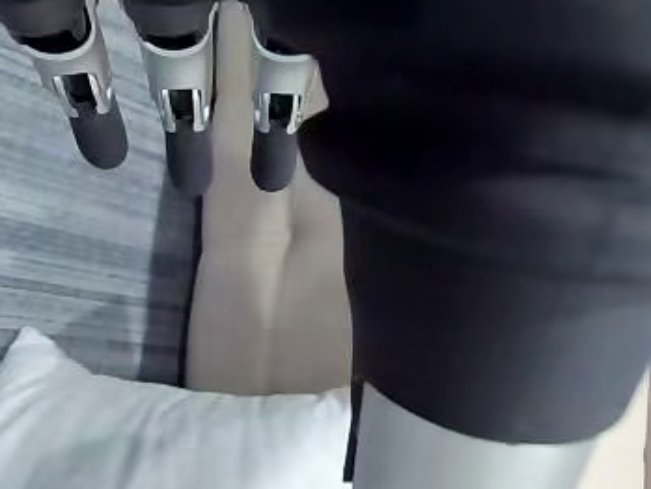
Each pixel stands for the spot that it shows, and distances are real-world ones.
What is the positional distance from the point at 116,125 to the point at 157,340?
528 millimetres

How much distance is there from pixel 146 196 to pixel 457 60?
24.97 inches

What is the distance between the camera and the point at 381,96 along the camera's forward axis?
61 millimetres

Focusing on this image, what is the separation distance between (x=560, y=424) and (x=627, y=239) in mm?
22

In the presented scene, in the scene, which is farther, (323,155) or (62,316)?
(62,316)

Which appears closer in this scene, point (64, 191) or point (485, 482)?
point (485, 482)

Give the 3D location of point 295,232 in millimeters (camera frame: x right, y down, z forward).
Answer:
(-33, -13, 619)

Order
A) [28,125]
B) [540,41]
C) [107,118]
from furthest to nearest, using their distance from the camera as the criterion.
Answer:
1. [28,125]
2. [107,118]
3. [540,41]

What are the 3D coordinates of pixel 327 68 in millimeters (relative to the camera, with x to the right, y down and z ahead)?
(0, -20, 66)

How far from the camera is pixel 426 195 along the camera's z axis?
6.0 centimetres

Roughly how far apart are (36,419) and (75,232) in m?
0.191

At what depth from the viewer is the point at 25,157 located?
556 mm

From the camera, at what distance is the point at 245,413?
442 mm

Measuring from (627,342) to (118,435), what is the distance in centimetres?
49.0

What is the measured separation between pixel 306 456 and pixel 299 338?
0.170 metres

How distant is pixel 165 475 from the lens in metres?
0.440

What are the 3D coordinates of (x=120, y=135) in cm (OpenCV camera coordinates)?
(-6.2, -3.3, 16.7)

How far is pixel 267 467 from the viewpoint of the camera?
409 mm

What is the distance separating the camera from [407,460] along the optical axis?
0.070 meters

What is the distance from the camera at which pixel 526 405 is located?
63 millimetres

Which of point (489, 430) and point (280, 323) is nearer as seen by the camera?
point (489, 430)

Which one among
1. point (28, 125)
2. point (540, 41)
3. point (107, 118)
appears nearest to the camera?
point (540, 41)

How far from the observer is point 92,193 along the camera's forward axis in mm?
603
